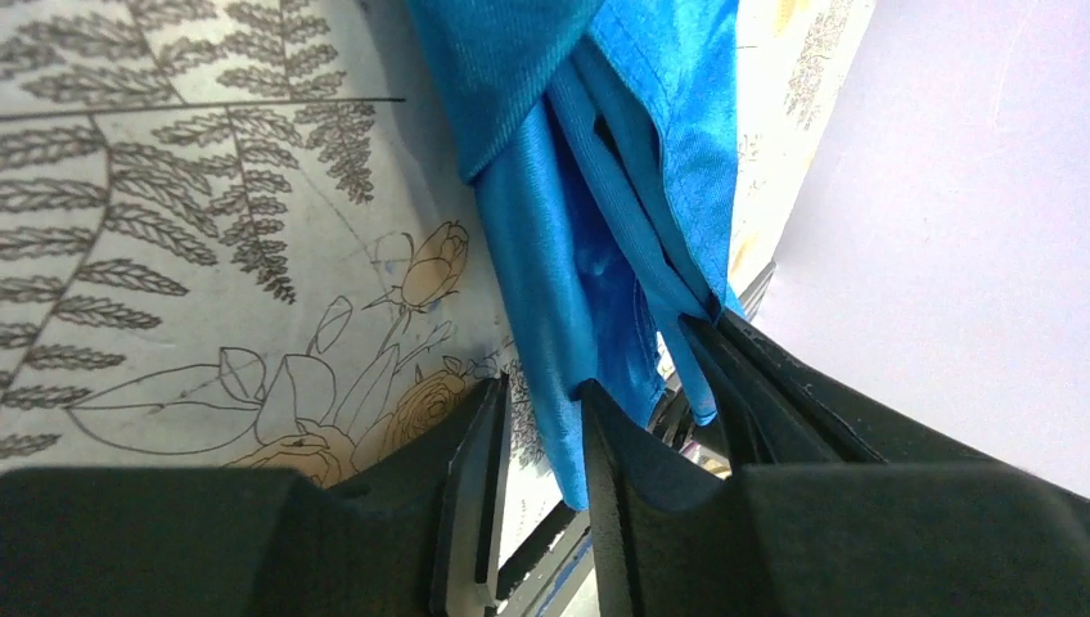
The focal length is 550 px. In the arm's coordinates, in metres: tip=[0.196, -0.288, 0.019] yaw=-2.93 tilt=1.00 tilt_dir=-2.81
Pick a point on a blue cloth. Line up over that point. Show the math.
Blue cloth: at (584, 82)
Going straight down, the gripper lands at: (539, 384)
Offset right in the picture ≈ 0.013 m
Offset up in the picture ≈ 0.077 m
Picture right, in the arm's axes = (cos(yaw), sin(yaw)) = (cos(-2.93), sin(-2.93)) = (-0.978, -0.210)
Picture up, in the arm's axes = (-sin(yaw), cos(yaw)) = (0.210, -0.978)
Move = offset right × picture right + offset up × picture up = 0.013 × (-0.978, -0.210) + 0.077 × (0.210, -0.978) = (0.003, -0.078) m
New position = tip + move = (0.196, -0.288) + (0.003, -0.078) = (0.199, -0.366) m
Distance to move = √(0.003² + (-0.078)²) = 0.078 m
Already lined up (within 0.02 m)? 0.078 ≥ 0.02, so no
